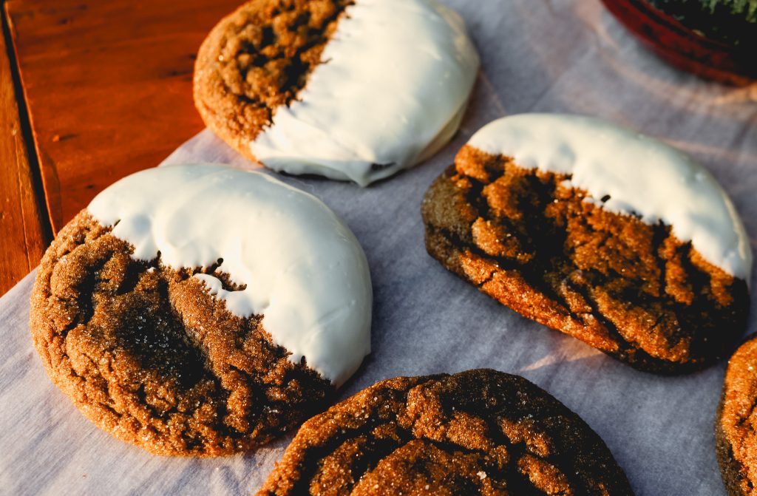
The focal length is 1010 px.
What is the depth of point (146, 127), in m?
0.299
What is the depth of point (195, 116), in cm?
30.3
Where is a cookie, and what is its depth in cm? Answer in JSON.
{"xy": [202, 310], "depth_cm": 24.5}
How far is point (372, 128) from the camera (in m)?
0.279
